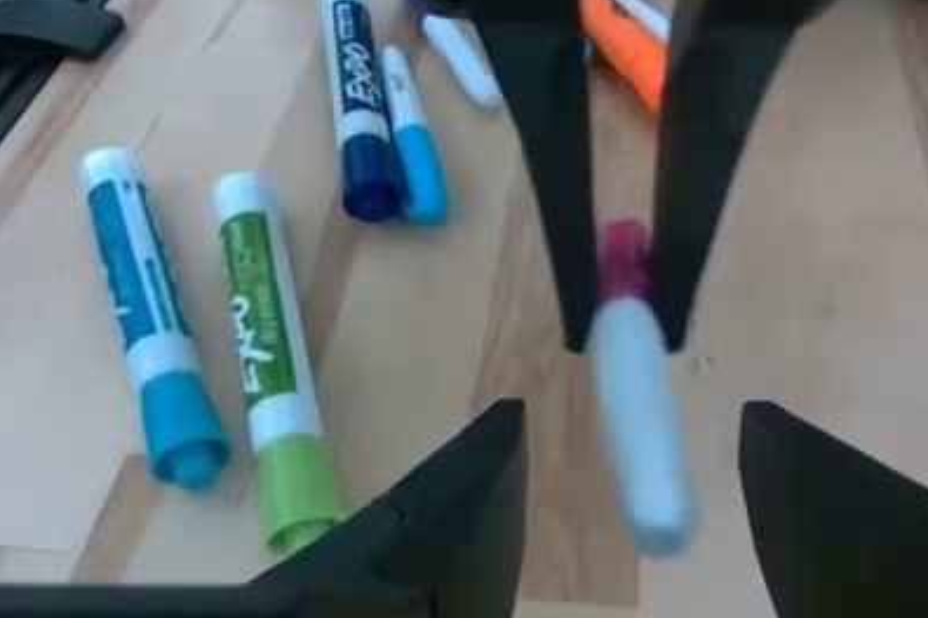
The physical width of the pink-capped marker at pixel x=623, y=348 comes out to 0.4 in.
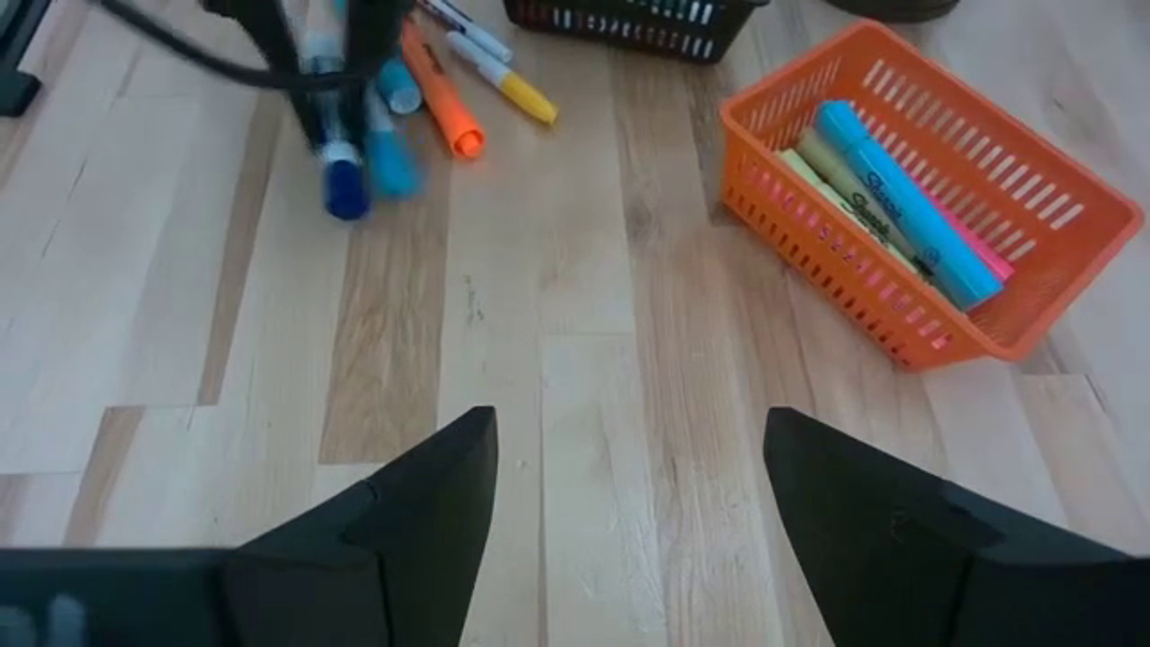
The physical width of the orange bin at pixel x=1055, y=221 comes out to 5.9 in.
